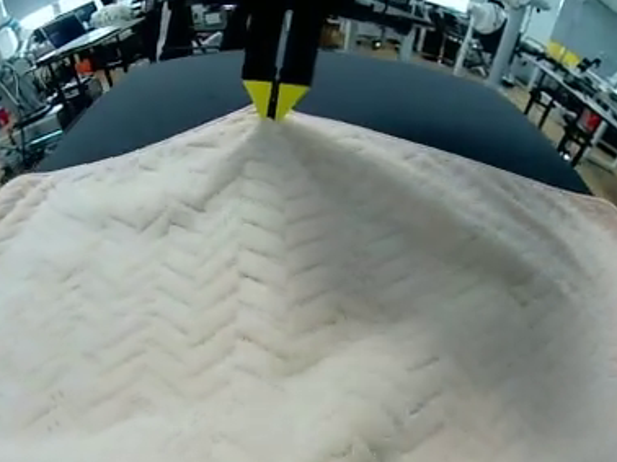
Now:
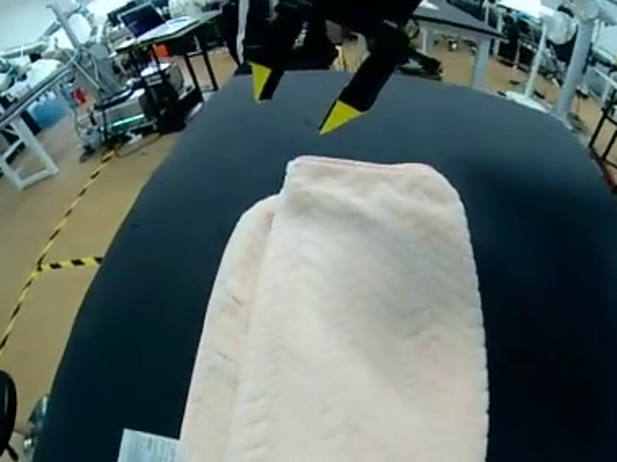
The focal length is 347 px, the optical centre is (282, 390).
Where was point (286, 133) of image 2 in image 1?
[186, 106]
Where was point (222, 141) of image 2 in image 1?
[114, 124]
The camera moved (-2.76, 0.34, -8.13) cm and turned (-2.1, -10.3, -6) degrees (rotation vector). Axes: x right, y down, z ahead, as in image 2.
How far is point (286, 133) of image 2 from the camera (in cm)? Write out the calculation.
Match in image 1: (186, 106)
Lens distortion: too large to triangulate
Depth by eye ≈ 34.7 cm
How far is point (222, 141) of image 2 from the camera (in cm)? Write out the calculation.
Match in image 1: (114, 124)
Lens distortion: too large to triangulate
Depth by eye ≈ 35.9 cm
